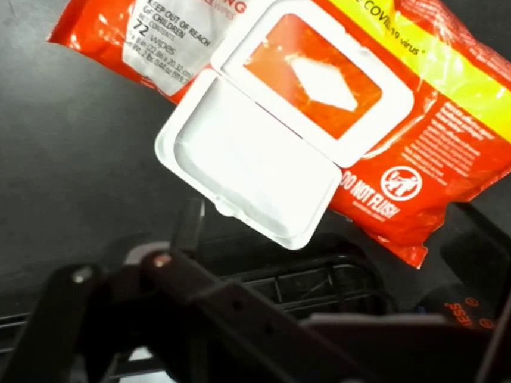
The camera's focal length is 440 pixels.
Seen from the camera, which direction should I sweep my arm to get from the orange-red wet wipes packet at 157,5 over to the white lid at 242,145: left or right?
right
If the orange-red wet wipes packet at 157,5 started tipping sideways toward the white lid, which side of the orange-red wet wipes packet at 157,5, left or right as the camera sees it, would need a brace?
right
